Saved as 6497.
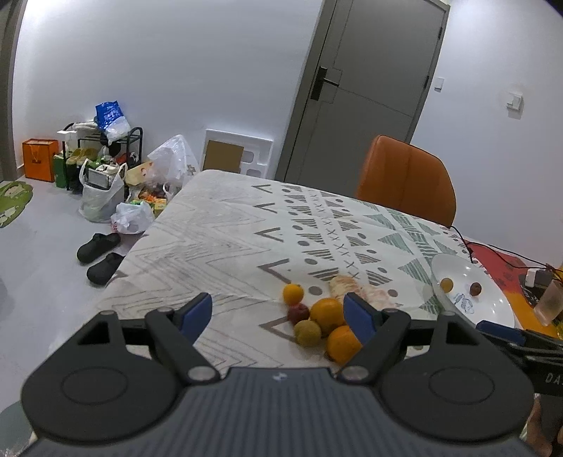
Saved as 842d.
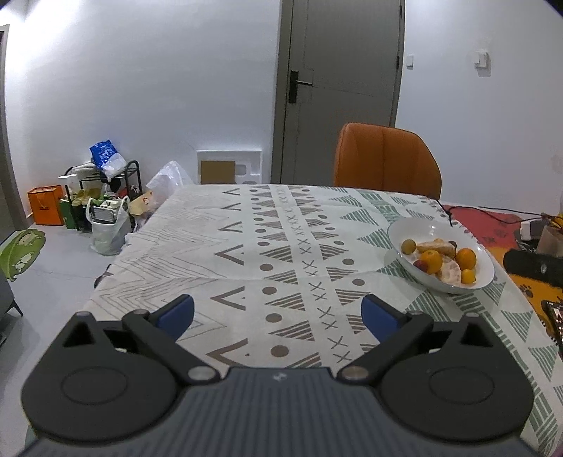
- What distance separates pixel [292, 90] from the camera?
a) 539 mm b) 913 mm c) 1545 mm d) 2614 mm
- c
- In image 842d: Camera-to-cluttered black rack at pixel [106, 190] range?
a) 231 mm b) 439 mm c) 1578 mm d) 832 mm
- c
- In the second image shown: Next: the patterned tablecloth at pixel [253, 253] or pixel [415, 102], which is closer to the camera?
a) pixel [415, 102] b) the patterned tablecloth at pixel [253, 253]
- b
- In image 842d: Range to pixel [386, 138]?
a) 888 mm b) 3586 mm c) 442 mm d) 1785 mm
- a
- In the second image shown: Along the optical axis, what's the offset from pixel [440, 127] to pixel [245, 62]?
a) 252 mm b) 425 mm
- a
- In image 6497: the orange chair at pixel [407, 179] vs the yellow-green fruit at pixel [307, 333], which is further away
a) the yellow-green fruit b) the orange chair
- b
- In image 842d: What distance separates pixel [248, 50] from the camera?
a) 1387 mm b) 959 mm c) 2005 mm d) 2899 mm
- a
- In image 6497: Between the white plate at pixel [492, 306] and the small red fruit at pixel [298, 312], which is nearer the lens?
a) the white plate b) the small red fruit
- b
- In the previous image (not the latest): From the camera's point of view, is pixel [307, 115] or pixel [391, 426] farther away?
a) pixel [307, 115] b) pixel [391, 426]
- a
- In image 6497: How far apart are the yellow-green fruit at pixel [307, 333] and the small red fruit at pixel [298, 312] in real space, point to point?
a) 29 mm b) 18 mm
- a
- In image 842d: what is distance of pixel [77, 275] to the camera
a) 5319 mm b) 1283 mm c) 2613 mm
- b
